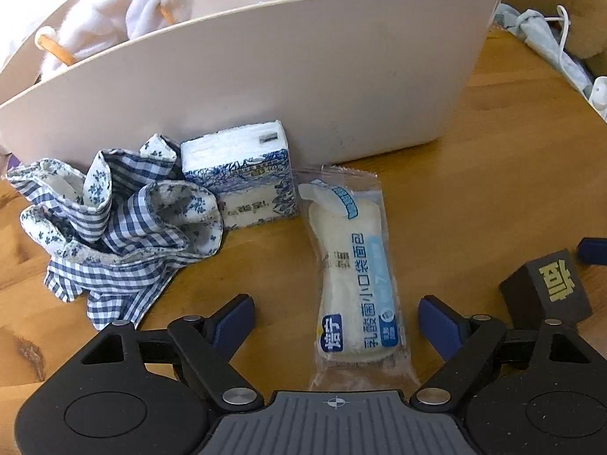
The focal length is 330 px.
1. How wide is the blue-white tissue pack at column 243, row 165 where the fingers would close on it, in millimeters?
I'd say 40 millimeters.
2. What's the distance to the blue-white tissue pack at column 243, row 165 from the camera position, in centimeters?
About 12.7 centimeters from the camera.
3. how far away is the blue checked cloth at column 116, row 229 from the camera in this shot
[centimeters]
11.2 centimeters from the camera.
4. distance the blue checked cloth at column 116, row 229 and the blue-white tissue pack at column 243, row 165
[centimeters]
Around 6.0 centimeters.
